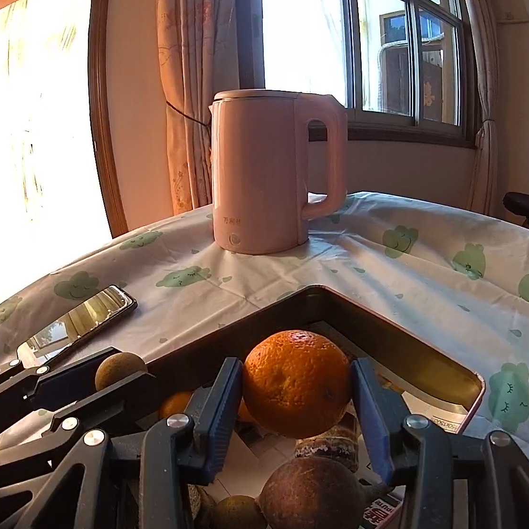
**Assuming they are the same real size, which would fill more of this camera's frame, the stool at (x=519, y=202) or the small brown round fruit at (x=120, y=365)?**
the small brown round fruit

**After a horizontal flip of the image, would the stool at (x=519, y=202) sit on the left side of the orange at (x=297, y=378)?**
yes

**Because of the small brown round fruit at (x=120, y=365), which side of the frame is the risky lane, right or left?**
left

**Passing an item from the spot of the orange at (x=297, y=378) to the spot of the small brown round fruit at (x=120, y=365), which image direction does it move: right or left?**
left

**Suppose someone insists the orange at (x=297, y=378) is not closer to the camera than the stool at (x=519, y=202). Are they right or wrong?**
wrong

**After a quarter turn clockwise of the image, which of the stool at (x=519, y=202) or the orange at (x=297, y=378) lies closer to the right edge?**
the stool

